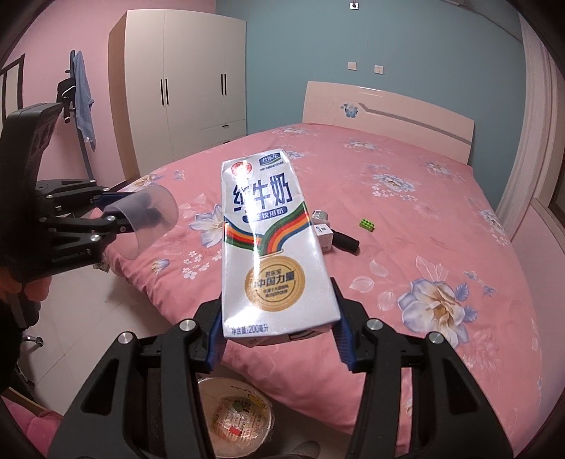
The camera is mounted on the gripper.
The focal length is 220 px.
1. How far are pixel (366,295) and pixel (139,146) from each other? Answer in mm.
2079 mm
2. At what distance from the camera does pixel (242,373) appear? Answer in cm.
32.0 cm
